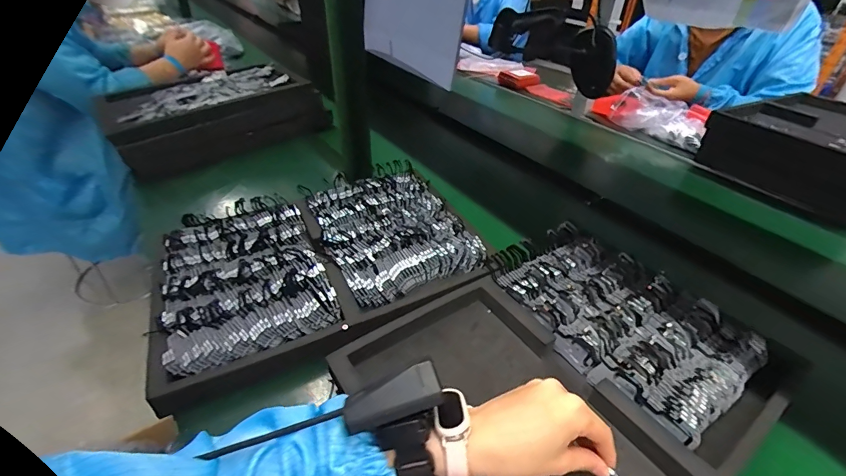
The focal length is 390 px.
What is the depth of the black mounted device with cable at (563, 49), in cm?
98.0
